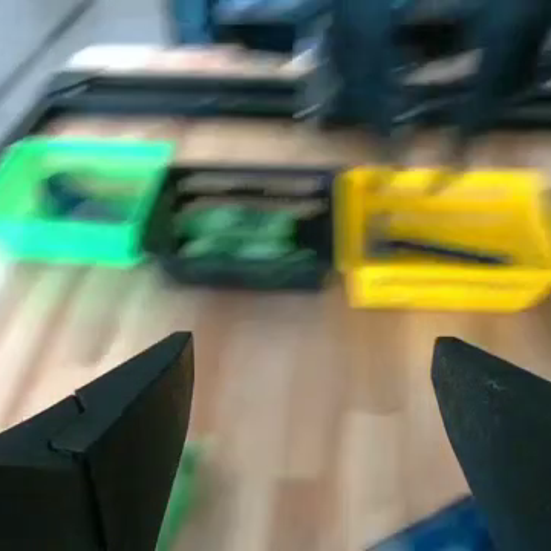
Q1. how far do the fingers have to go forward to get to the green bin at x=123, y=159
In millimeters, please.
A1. 370 millimeters

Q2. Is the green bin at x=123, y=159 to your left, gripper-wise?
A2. yes

